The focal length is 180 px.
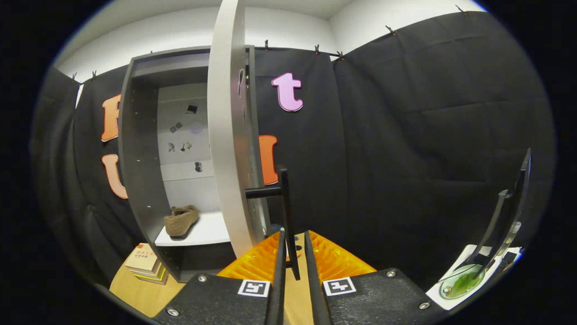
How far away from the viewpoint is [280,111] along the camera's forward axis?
0.96 m

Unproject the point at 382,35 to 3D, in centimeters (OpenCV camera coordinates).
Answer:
(55.5, -86.0, 70.7)

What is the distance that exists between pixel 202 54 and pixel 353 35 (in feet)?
3.51

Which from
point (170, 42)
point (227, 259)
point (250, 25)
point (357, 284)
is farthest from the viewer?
point (250, 25)

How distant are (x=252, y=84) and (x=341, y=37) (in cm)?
111.7

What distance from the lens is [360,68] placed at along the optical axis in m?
0.85

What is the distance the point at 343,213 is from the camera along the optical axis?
3.497 ft

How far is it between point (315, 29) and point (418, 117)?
1.09 meters

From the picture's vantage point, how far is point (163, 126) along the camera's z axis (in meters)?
0.59

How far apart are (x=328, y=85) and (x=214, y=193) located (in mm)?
921

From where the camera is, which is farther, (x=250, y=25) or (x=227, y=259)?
(x=250, y=25)

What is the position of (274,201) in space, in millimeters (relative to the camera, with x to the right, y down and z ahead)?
(-80, 248, 980)

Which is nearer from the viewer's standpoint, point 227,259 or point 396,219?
point 227,259

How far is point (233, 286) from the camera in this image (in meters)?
0.06

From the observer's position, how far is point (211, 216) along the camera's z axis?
23.74 inches

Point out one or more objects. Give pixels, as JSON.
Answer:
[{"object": "round green-tinted glass dish", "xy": [460, 283]}, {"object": "light grey cabinet door", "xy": [228, 133]}, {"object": "light wooden floor", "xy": [139, 292]}, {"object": "dark stand", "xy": [507, 217]}]

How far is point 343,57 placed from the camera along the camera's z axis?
935 mm

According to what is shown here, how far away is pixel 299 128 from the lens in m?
0.98
